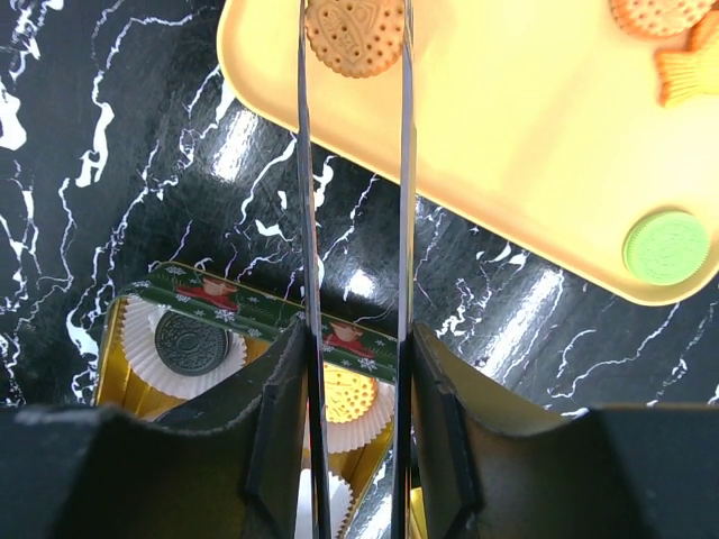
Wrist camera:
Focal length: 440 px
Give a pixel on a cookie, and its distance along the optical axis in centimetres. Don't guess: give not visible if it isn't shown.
column 354, row 36, 20.0 centimeters
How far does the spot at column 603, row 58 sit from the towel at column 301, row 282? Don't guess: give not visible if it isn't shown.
not visible
